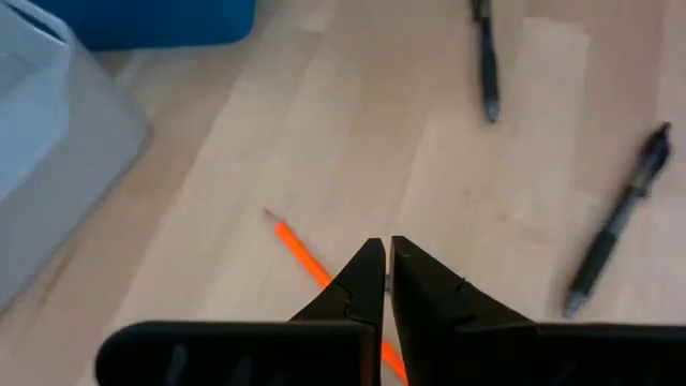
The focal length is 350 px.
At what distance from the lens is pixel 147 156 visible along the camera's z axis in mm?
240

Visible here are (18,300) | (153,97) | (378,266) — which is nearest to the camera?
(378,266)

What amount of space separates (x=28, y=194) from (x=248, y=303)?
13.2 cm

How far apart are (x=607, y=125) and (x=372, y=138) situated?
0.16m

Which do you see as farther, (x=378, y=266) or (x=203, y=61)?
(x=203, y=61)

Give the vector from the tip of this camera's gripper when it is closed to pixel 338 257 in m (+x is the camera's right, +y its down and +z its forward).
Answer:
(-0.015, 0.017, 0.098)

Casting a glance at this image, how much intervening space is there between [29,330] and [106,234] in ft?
0.21

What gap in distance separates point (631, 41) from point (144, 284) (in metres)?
0.37

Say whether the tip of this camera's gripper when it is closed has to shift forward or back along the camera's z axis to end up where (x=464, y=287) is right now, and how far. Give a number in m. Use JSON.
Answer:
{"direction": "back", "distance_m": 0.038}

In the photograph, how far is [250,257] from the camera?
0.689ft

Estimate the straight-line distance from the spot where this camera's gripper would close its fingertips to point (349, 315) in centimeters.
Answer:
5.0

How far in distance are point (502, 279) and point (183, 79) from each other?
0.852ft

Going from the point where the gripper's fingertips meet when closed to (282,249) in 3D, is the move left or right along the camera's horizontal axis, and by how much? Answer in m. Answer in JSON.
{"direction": "left", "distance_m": 0.049}

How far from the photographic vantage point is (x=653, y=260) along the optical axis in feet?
0.65

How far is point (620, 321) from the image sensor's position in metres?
0.19

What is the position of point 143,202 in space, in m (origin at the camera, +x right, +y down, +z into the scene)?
(-0.134, 0.004, 0.227)

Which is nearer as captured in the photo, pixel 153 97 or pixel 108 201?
pixel 108 201

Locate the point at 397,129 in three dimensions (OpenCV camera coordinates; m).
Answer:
(0.035, -0.046, 0.235)

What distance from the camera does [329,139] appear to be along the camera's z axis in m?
0.24

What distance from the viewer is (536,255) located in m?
0.20

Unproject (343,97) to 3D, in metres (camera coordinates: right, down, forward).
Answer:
(-0.002, -0.071, 0.247)

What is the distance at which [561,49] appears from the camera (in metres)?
0.25

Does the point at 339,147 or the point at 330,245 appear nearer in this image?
the point at 330,245

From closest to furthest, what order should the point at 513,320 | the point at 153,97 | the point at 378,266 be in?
the point at 513,320 < the point at 378,266 < the point at 153,97

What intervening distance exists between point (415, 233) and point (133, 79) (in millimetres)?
240

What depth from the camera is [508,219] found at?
8.26 inches

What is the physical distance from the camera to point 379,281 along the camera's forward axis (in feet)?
0.25
